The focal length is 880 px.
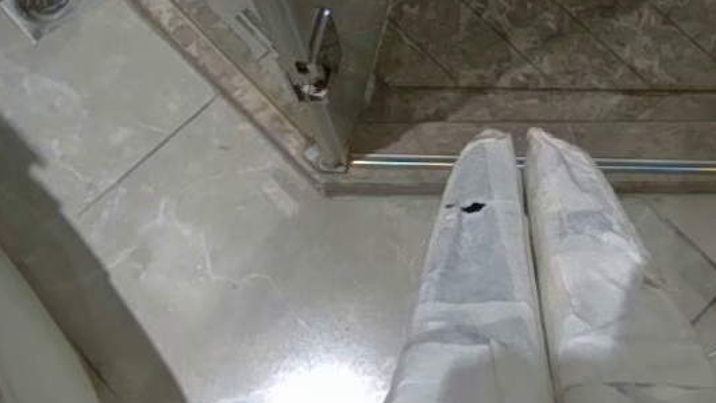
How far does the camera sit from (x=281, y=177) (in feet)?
3.611

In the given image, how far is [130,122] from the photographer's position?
114.3cm

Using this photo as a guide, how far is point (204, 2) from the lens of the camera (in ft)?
3.749

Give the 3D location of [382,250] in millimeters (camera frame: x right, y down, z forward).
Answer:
(33, 59, 1061)

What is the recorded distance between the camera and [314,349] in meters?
1.036

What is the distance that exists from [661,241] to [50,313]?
0.733 metres

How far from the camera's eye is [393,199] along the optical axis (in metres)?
1.077

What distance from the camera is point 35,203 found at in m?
1.124

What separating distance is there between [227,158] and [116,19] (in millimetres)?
251

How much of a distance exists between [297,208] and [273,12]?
45.0cm

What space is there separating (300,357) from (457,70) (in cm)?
39.7

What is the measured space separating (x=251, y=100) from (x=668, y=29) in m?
0.528

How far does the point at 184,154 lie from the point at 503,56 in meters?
0.416

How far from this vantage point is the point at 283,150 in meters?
1.110

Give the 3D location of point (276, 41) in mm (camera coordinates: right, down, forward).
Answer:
(-64, -129, 721)

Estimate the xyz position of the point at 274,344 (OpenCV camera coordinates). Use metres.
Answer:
(-0.094, 0.167, 1.043)

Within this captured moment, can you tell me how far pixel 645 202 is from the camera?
103.5cm

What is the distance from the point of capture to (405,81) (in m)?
1.096
